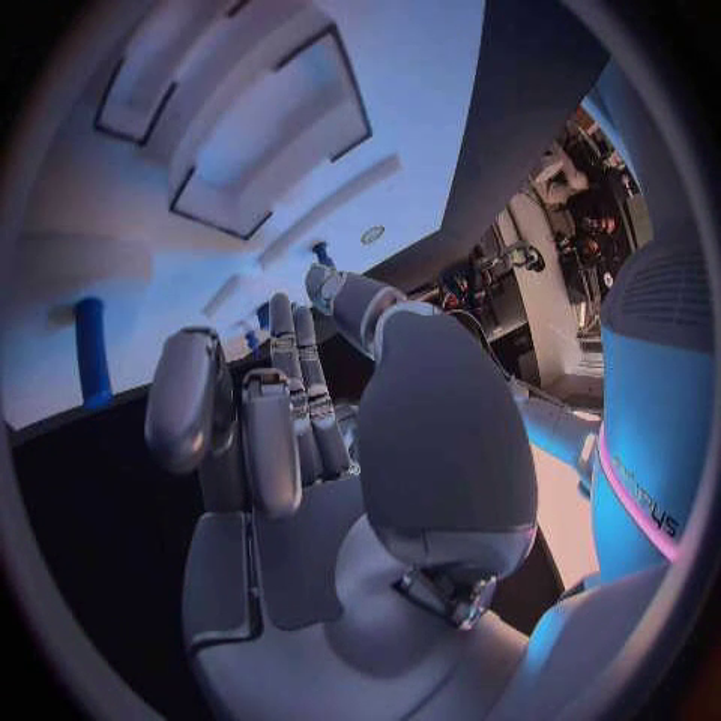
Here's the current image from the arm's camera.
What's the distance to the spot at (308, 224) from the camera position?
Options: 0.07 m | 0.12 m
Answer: 0.12 m
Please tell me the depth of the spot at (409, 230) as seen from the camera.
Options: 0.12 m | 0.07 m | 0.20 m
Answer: 0.20 m
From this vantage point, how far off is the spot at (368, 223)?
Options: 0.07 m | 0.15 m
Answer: 0.15 m
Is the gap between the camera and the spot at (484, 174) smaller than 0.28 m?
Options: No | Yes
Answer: Yes
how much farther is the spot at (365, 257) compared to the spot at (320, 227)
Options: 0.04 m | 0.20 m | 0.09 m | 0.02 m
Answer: 0.09 m
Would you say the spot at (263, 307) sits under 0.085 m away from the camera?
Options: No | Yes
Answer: No
